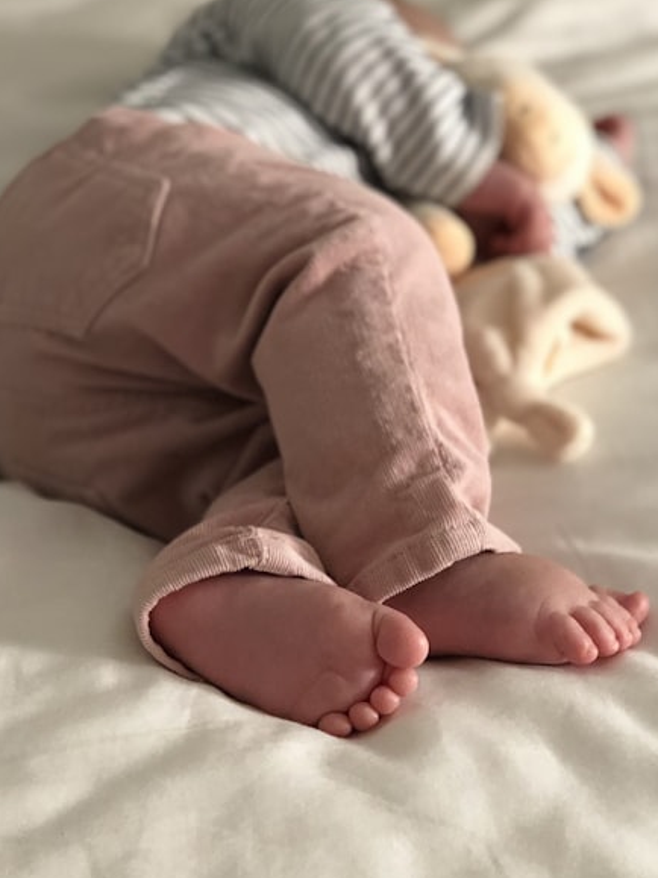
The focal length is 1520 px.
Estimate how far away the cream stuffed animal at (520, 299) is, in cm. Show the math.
Edge pixels: (526, 63), (498, 435)
Physical size ~ 24.5 cm
Size in the image = sqrt((526 - 498)**2 + (435 - 63)**2) = 373 px
Depth = focal length * physical size / size in the image = 1520 * 24.5 / 373 = 99.8 cm
